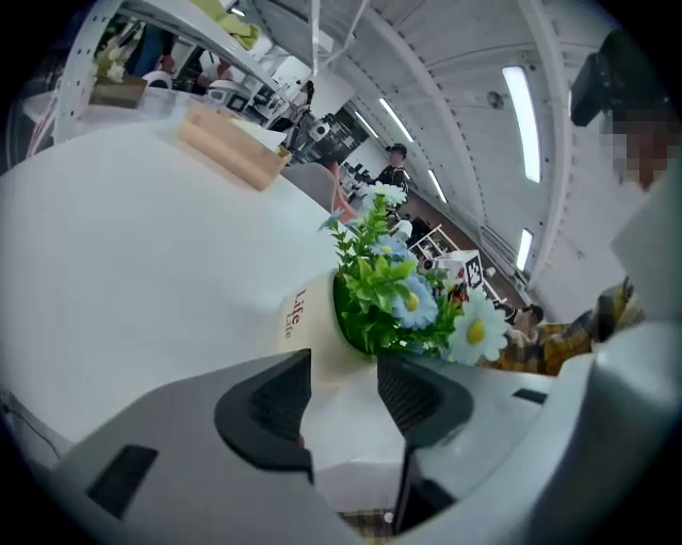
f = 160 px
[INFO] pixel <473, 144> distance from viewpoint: 1872 mm
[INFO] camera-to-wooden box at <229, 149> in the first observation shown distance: 225 mm
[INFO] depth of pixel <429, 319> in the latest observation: 104 mm
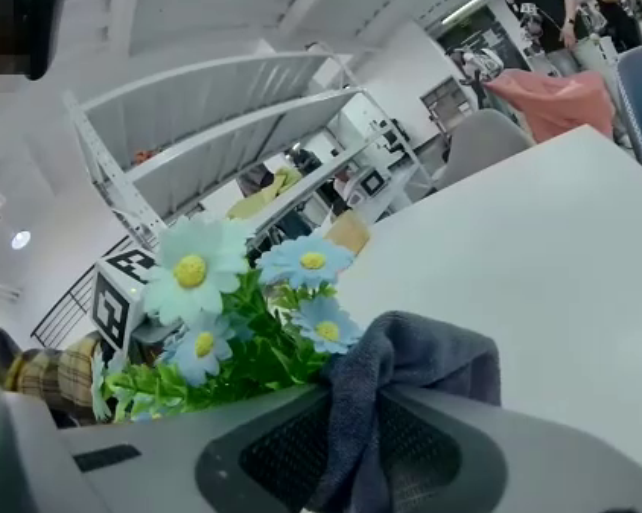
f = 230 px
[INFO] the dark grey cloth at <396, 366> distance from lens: 95 mm
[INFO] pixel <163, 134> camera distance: 1192 mm
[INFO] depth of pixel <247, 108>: 1677 mm
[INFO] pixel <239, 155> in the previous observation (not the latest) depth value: 238 mm
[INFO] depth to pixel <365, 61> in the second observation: 4255 mm
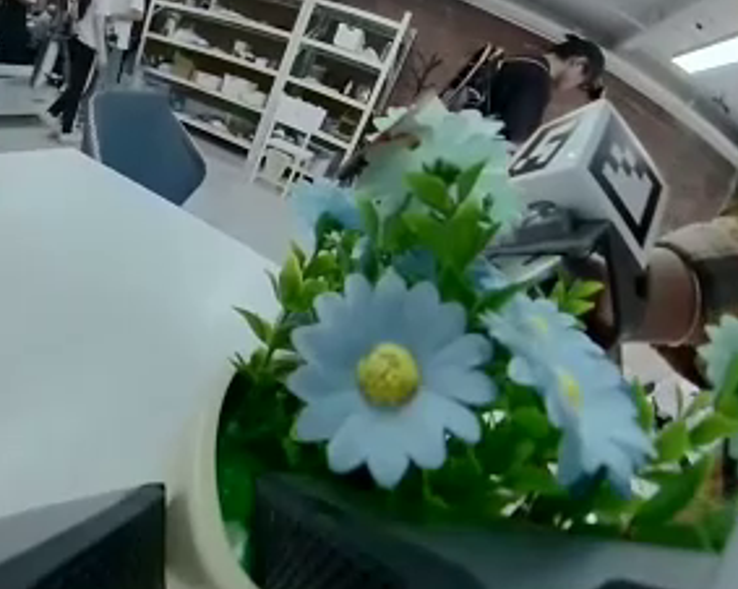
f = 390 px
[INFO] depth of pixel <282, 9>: 3863 mm
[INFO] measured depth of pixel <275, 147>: 3886 mm
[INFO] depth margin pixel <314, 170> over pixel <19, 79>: 2000 mm
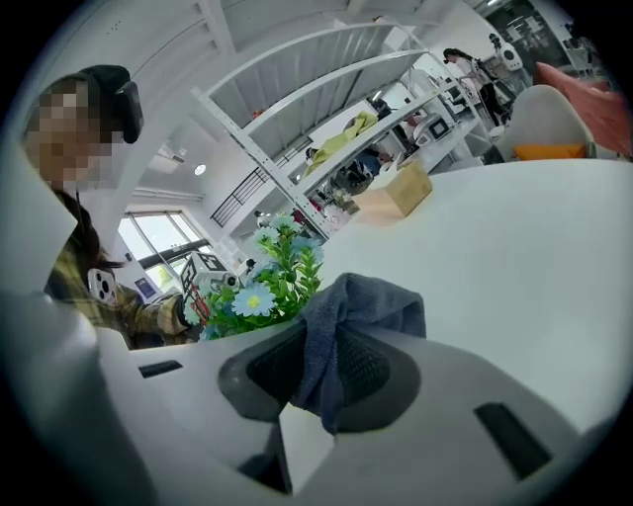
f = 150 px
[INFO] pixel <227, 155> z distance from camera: 5108 mm
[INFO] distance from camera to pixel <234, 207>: 6227 mm
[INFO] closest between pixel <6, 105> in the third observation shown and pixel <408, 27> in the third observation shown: Pixel <6, 105> in the third observation shown
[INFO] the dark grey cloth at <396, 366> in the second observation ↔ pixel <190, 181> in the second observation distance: 1351 mm
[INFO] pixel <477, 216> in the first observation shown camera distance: 3321 mm
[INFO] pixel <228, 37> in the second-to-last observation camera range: 3966 mm
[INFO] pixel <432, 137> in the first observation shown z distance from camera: 2793 mm
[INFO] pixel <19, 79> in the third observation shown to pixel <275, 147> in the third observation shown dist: 2549 mm
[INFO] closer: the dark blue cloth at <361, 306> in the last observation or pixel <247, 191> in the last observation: The dark blue cloth at <361, 306> in the last observation
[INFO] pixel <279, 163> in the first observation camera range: 286 mm
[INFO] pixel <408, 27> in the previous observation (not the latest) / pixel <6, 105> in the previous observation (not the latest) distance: 3916 mm
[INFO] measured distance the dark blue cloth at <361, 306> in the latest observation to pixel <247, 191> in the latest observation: 7330 mm
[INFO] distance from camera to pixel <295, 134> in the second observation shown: 1762 mm
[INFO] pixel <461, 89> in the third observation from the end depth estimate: 3594 mm
